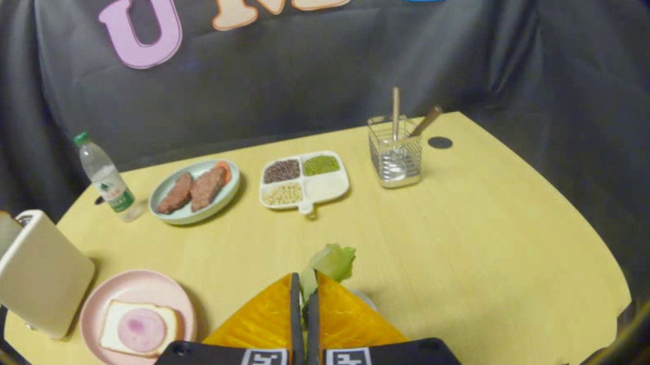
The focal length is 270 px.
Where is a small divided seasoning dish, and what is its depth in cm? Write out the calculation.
Pixel: (304, 180)
Edges: (259, 191), (347, 177)
Size in pixels = √((347 - 259)² + (191 - 177)²) = 89 px
Actual size ≈ 16.9 cm
Distance = focal length × actual size / size in pixels = 270 × 16.9 / 89 = 51.3 cm
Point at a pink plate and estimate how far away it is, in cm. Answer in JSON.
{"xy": [135, 285], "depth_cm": 32.2}
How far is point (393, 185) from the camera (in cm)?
45.8
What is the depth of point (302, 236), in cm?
40.4
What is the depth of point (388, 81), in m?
0.71
